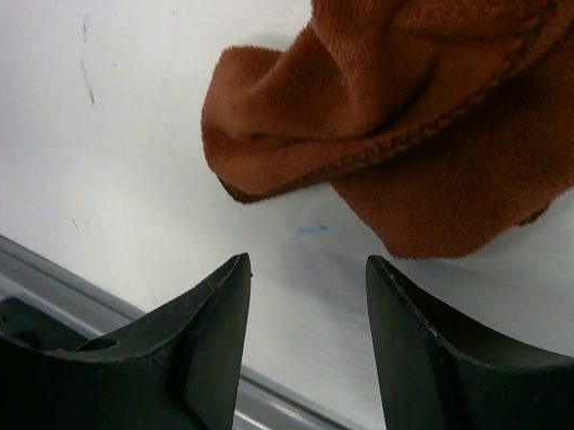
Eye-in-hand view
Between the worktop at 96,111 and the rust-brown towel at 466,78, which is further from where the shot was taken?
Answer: worktop
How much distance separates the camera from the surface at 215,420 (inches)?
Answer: 3.9
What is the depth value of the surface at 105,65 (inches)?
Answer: 8.7
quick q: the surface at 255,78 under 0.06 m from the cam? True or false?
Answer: false
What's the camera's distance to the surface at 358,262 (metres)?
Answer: 0.167
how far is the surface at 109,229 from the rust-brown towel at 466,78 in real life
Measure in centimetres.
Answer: 21.2
